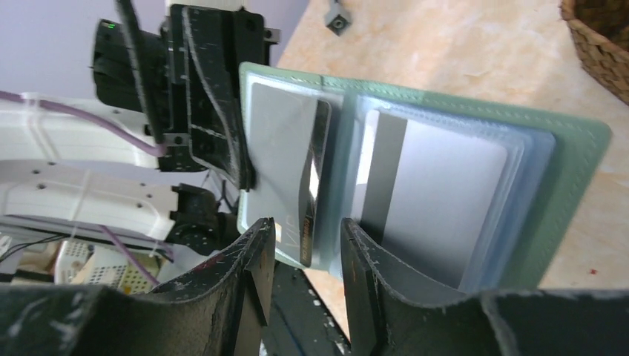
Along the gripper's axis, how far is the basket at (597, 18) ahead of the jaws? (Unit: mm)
about 154 millimeters
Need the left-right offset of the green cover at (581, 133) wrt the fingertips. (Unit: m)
right by 0.081 meters
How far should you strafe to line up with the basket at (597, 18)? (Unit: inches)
right by 8.1 inches
